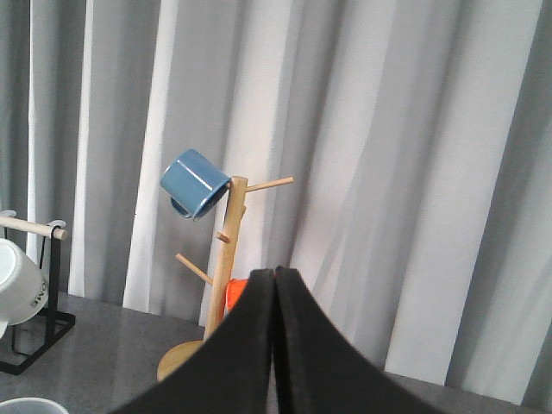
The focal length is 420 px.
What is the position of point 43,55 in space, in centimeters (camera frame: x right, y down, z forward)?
(-34.8, -21.4, 65.0)

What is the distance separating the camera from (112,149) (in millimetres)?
700

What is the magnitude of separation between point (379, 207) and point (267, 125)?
0.680 feet

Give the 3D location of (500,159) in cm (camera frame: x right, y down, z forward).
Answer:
(30.6, -4.9, 57.5)

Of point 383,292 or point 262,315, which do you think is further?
point 383,292

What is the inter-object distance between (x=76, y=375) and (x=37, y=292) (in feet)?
0.392

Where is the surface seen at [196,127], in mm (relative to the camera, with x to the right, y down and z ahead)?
(-122, -111, 677)

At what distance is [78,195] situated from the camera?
2.281 feet

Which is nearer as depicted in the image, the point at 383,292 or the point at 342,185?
the point at 342,185

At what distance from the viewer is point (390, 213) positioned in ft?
2.128

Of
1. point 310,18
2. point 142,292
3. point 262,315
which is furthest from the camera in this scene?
point 142,292

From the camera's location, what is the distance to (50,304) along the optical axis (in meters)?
0.601

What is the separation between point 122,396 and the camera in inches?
21.23

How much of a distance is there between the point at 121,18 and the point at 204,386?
0.688 meters

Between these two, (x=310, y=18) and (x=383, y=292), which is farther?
(x=383, y=292)

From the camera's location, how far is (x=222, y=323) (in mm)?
84

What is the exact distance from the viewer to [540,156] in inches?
23.09

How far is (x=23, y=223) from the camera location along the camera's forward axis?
0.565 meters

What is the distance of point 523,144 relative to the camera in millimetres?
596

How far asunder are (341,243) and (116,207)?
383 millimetres

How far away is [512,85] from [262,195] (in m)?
0.367

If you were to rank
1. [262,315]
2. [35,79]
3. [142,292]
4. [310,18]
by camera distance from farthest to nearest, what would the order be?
1. [142,292]
2. [35,79]
3. [310,18]
4. [262,315]

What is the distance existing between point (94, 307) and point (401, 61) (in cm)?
61.7
